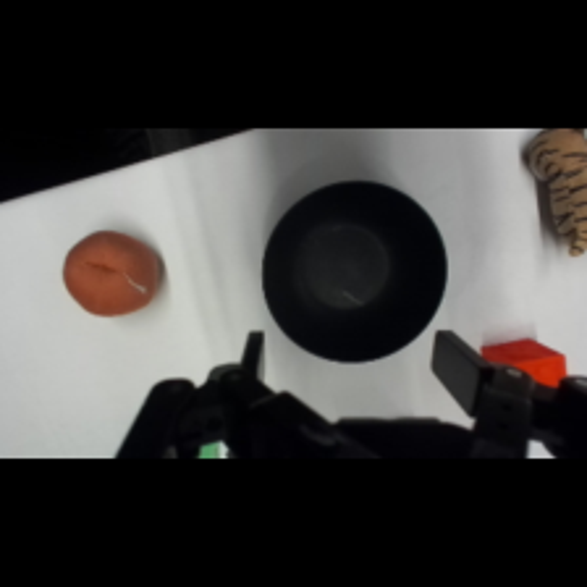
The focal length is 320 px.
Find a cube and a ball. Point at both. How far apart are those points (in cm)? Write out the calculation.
Cube: pixel (522, 357), depth ≈ 32.8 cm
Ball: pixel (113, 271), depth ≈ 31.7 cm
Gap in the image plane ≈ 42.6 cm
Depth gap = 32.8 − 31.7 = 1.1 cm
Straight-line distance = √(gap in the image plane² + depth gap²) = √(42.6² + 1.1²) = 42.6 cm
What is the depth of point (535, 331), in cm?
36.3
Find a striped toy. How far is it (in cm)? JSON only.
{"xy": [562, 184], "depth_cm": 29.6}
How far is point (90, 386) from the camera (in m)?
0.419
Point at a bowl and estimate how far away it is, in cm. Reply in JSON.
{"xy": [355, 271], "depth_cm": 36.4}
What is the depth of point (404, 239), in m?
0.329
